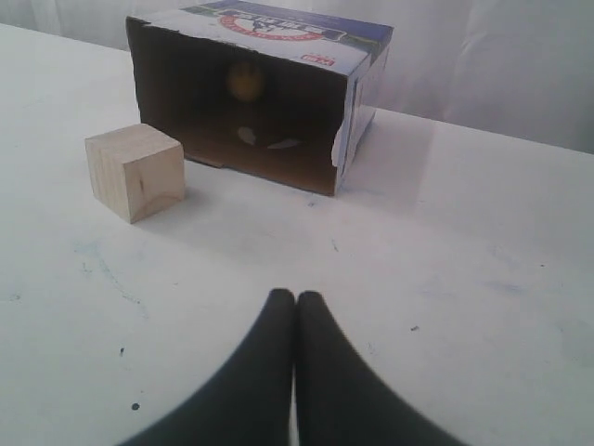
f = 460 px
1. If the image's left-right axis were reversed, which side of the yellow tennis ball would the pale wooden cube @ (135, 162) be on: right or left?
Right.
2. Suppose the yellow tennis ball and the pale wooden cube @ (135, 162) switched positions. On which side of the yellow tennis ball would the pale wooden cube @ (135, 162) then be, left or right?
Right.
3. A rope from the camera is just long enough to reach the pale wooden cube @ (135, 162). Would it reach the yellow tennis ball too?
No.
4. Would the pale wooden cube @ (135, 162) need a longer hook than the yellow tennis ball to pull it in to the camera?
No.
